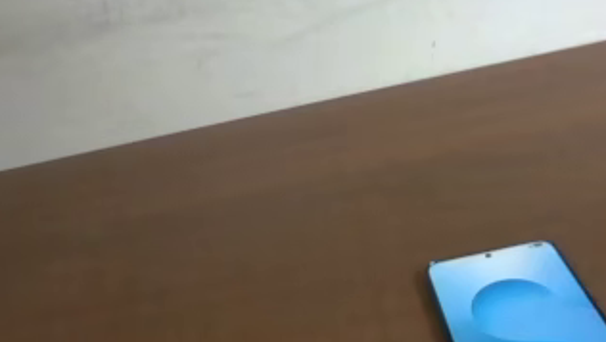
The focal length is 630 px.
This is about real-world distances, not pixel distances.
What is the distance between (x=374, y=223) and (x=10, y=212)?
342 millimetres

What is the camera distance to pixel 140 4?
0.57 meters

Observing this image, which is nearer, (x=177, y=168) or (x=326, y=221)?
(x=326, y=221)

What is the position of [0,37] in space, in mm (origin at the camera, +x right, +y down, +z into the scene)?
(-283, -125, 577)

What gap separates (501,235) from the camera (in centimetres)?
38.7

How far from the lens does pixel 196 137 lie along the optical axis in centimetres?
61.1

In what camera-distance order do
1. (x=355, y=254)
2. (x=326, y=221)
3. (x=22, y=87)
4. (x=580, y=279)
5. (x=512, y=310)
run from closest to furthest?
(x=512, y=310) < (x=580, y=279) < (x=355, y=254) < (x=326, y=221) < (x=22, y=87)

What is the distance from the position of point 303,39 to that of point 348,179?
17.4cm

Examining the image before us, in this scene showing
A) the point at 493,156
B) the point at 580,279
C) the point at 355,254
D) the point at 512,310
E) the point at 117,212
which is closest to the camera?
the point at 512,310

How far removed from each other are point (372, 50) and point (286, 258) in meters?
0.27

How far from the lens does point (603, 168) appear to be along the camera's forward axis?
0.43 meters

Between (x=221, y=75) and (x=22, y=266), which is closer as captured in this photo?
(x=22, y=266)

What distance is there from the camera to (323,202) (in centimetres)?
46.2

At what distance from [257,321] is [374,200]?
13.5 centimetres

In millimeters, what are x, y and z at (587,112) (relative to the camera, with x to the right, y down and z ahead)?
(224, -46, 497)

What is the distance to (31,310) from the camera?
1.375ft

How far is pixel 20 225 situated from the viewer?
0.53 m

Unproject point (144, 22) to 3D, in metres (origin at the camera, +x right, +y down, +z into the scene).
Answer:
(-0.147, -0.137, 0.577)

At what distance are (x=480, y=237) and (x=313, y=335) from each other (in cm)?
12.4

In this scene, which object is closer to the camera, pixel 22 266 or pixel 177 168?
pixel 22 266

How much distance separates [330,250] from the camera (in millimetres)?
409

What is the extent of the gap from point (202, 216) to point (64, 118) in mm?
229

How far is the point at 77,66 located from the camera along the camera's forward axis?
0.59 metres
